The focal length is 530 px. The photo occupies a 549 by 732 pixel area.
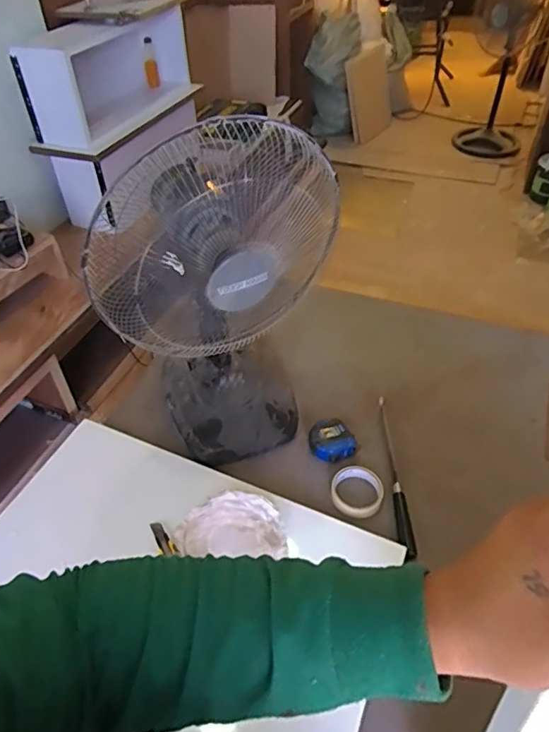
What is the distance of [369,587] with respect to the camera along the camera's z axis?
0.317 metres

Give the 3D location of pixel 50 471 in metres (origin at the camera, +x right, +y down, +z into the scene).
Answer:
(-0.421, 0.195, 0.993)

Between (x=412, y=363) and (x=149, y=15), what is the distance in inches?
58.90

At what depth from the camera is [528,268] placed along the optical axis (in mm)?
2230

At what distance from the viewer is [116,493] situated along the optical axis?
3.213ft

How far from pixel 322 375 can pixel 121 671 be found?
820 mm

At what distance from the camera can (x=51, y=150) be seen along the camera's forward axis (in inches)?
70.56

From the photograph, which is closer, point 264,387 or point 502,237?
point 264,387

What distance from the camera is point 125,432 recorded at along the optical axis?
1.062 metres

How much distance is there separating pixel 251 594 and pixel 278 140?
575 millimetres

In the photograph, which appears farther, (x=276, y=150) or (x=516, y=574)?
(x=276, y=150)

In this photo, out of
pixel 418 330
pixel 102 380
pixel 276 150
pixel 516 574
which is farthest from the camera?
pixel 102 380

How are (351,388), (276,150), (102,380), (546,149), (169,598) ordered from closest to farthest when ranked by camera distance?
(169,598) → (276,150) → (351,388) → (102,380) → (546,149)

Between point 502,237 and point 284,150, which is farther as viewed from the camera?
point 502,237

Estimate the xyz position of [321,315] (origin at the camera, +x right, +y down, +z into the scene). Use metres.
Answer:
(0.106, -0.117, 1.205)

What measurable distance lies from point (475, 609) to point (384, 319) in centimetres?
98.4

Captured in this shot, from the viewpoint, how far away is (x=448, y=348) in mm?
1183

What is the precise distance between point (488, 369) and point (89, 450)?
0.826 meters

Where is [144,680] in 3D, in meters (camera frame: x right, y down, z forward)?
(-0.076, 0.182, 0.321)

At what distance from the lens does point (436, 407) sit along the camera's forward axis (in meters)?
1.081

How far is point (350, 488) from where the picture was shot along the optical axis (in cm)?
95.0

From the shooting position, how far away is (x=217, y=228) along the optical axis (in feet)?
2.559

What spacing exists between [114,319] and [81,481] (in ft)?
1.209
